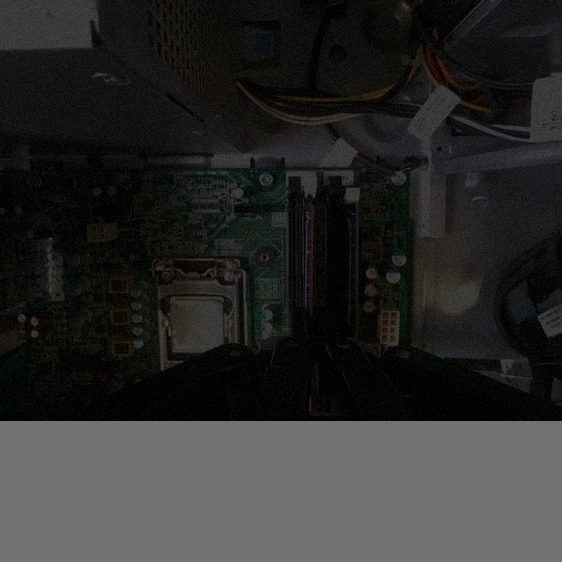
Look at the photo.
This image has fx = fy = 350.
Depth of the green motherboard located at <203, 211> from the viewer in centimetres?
19.4 cm.
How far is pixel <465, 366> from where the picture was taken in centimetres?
18.7 cm.
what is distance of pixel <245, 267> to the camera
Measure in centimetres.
19.5 cm.
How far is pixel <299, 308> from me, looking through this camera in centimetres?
16.2 cm.
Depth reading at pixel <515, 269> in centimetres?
20.0 cm.
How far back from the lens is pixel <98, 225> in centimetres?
18.6 cm.
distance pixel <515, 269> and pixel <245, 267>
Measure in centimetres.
15.7 cm.
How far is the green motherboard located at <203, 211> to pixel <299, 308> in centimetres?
7.6 cm.
